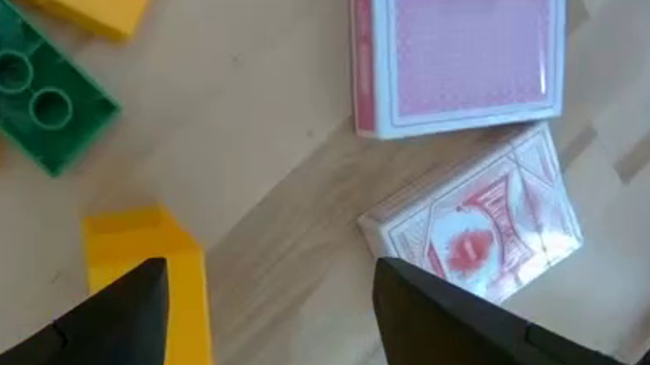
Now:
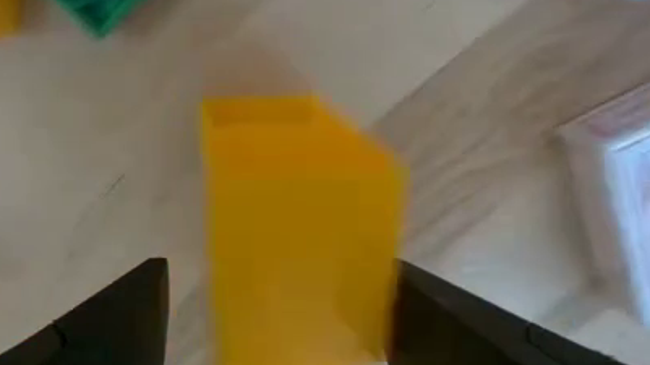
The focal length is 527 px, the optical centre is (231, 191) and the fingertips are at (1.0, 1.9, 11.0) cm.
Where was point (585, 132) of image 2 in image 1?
[372, 220]
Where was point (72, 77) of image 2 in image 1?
[25, 202]
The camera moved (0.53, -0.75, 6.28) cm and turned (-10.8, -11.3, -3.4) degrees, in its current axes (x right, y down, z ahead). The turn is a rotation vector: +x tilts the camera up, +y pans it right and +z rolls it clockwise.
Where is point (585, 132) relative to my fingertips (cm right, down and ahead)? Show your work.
Same point in image 1: (372, 220)
Lens distortion: small
Without the rotation = (372, 220) rotated by (10.8, 11.3, 3.4) degrees = (494, 131)
Parallax in x = 494 - 585 = -91 px
Pixels from centre = 494 - 231 = 263 px
Depth = (focal length * move right - pixels from centre * move ahead) / parallax = (527 * 0.53 - 263 * 6.28) / (-91) = (279.31 - 1651.64) / (-91) = -1372.33 / (-91) = 15.1 cm
Right of the camera ~ 10.3 cm
Down from the camera ~ -1.7 cm
Offset = (right, down, depth) - fingertips = (10.3, -1.7, 15.1) - (1.0, 1.9, 11.0) = (9.3, -3.6, 4.1) cm
Between the fingers? no
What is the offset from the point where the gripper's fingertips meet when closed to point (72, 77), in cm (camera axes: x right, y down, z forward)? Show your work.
Same point in image 1: (25, 202)
Lens distortion: small
Without the rotation = (25, 202) rotated by (10.8, 11.3, 3.4) degrees = (138, 95)
Parallax in x = 138 - 72 = 66 px
Pixels from centre = 138 - 231 = -93 px
Depth = (focal length * move right - pixels from centre * move ahead) / parallax = (527 * 0.53 - (-93) * 6.28) / 66 = (279.31 - (-584.04)) / 66 = 863.35 / 66 = 13.1 cm
Right of the camera = (x - centre x) * depth / focal length = (72 - 231) * 13.1 / 527 = -4.0 cm
Down from the camera = (y - centre y) * depth / focal length = (77 - 191) * 13.1 / 527 = -2.8 cm
Offset = (right, down, depth) - fingertips = (-4.0, -2.8, 13.1) - (1.0, 1.9, 11.0) = (-5.0, -4.7, 2.1) cm
Between the fingers? no
